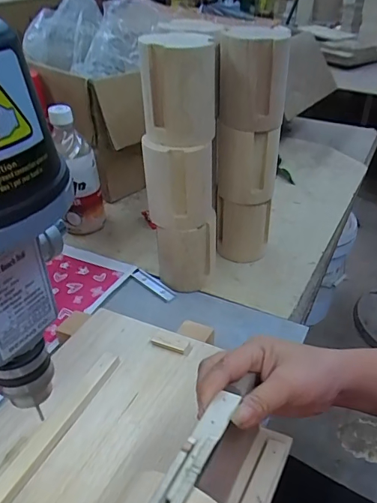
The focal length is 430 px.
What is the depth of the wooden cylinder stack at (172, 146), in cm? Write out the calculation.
Endpoints: (177, 32), (177, 290)
Physical span ≈ 31.3 cm
Span in the image = 290 − 32 = 258 px
Distance from the camera = focal length × physical span / span in the image = 430 × 31.3 / 258 = 52.2 cm
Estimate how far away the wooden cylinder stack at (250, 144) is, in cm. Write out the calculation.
Endpoints: (256, 26), (247, 263)
Physical span ≈ 31.0 cm
Span in the image = √((256 − 247)² + (263 − 26)²) = 237 px
Distance from the camera = focal length × physical span / span in the image = 430 × 31.0 / 237 = 56.2 cm
